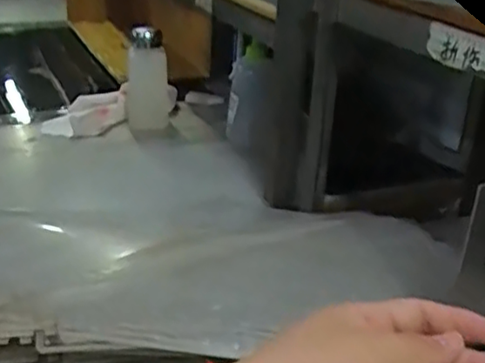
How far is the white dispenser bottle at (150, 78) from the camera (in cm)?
86.4
